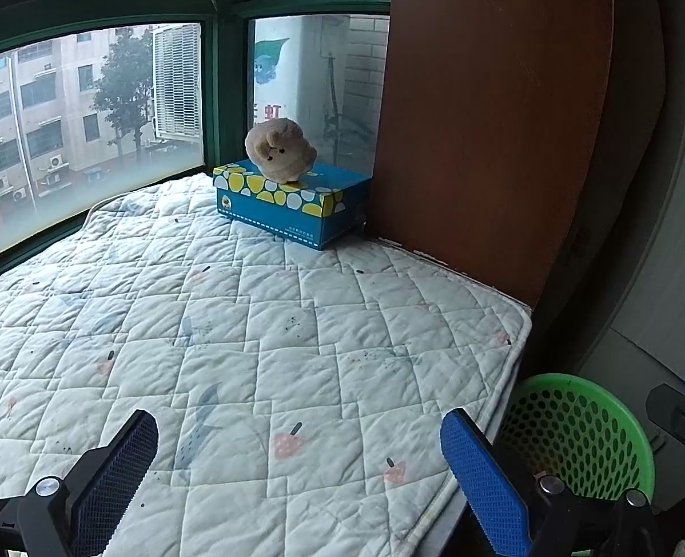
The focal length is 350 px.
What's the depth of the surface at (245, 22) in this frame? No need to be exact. 65 cm
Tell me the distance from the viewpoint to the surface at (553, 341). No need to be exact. 82 cm
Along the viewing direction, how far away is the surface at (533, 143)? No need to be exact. 38 cm
